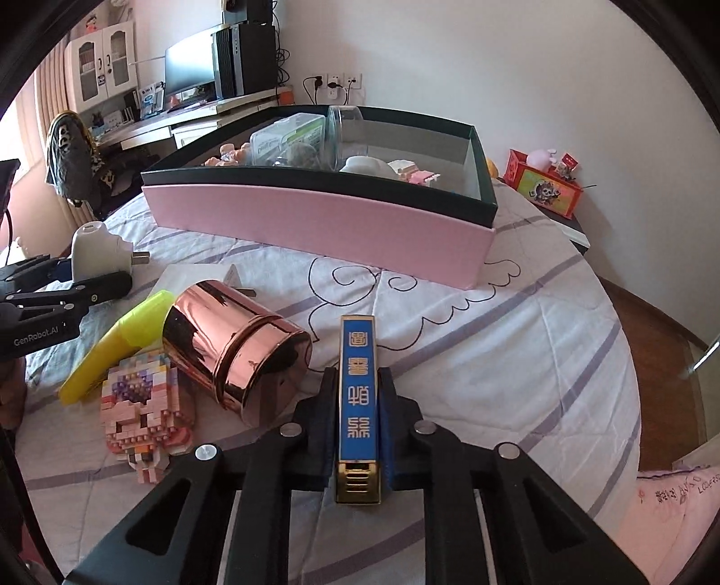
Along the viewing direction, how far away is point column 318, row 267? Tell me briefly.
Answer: 16.9 centimeters, roughly.
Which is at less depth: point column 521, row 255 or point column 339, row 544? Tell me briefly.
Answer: Point column 339, row 544 is closer to the camera.
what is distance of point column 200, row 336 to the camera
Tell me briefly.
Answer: Estimated at 9.1 centimeters.
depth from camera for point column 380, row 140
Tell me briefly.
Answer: Point column 380, row 140 sits about 30.7 centimeters away.
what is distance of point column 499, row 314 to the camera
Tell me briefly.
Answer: Approximately 14.6 centimeters.
